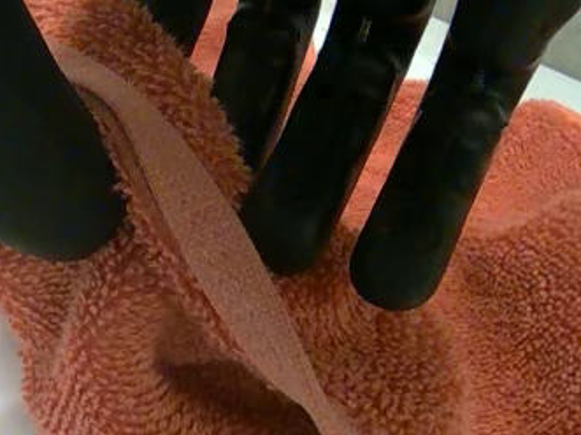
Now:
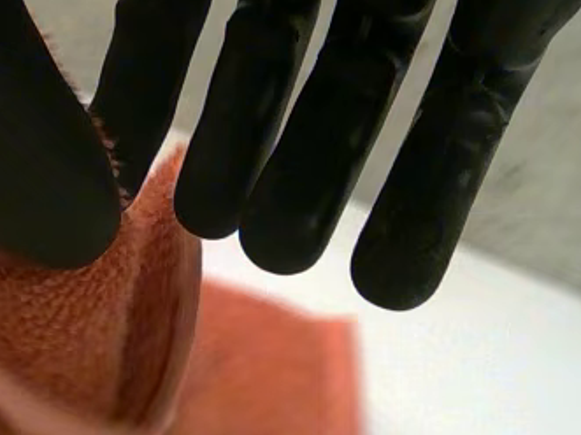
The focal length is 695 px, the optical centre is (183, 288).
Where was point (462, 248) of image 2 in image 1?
out of view
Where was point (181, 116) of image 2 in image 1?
out of view
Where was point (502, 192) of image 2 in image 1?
out of view
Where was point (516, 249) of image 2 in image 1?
out of view
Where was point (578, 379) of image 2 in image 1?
out of view
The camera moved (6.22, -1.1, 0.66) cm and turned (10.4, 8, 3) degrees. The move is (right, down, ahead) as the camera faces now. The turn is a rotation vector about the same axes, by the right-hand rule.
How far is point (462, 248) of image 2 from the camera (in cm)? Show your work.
Match in image 1: out of view, so can't triangulate
Estimated depth ≈ 62.8 cm
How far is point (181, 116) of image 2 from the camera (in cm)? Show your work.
Match in image 1: out of view, so can't triangulate
Estimated depth ≈ 74.4 cm
